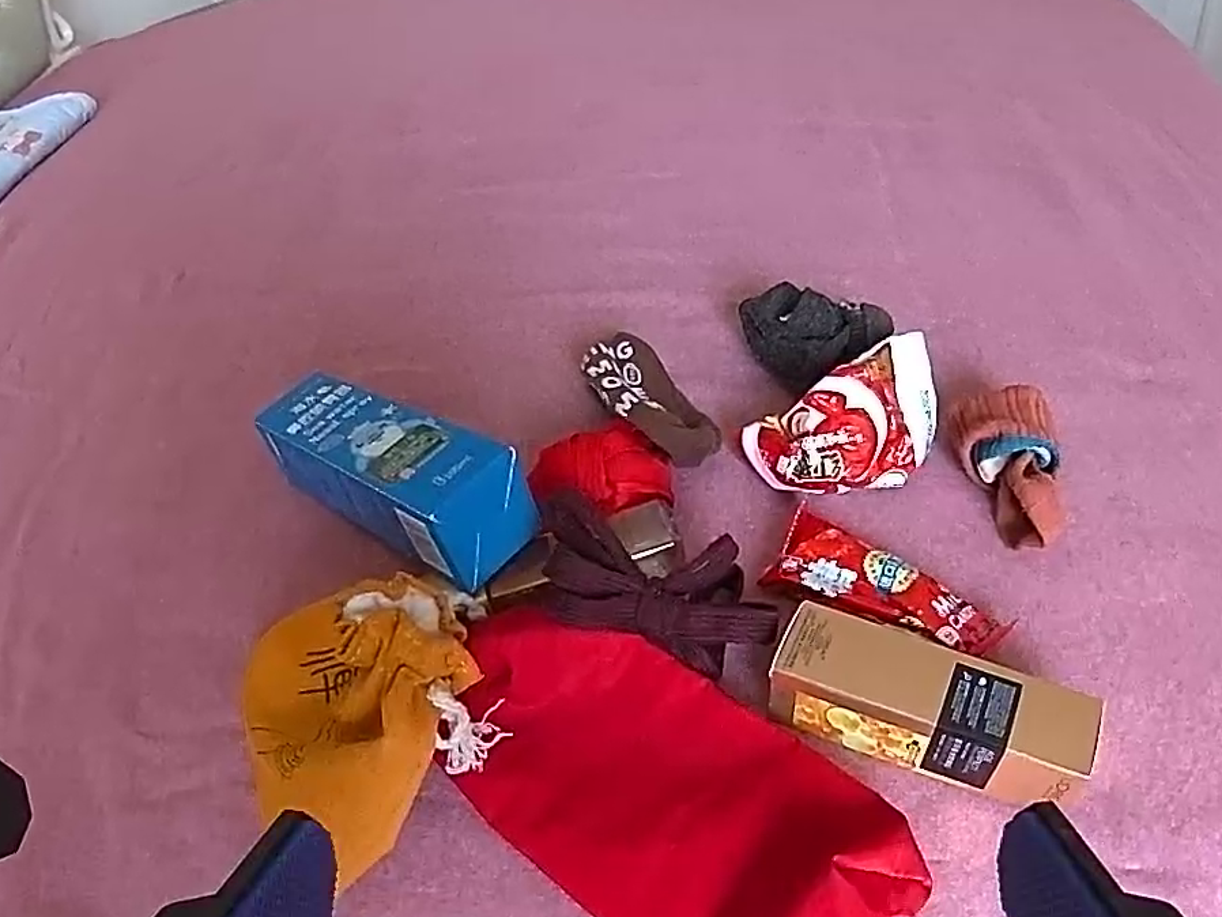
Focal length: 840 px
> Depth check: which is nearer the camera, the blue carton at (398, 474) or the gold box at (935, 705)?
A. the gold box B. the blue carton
A.
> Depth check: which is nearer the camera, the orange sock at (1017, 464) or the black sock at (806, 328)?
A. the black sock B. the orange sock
B.
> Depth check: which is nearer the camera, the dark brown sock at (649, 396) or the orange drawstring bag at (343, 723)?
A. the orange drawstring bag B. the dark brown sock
A.
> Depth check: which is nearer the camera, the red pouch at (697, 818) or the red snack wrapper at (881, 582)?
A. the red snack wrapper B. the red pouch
B.
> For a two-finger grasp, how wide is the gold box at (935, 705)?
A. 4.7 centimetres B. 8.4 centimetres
A.
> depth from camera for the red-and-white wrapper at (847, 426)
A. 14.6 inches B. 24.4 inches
A.
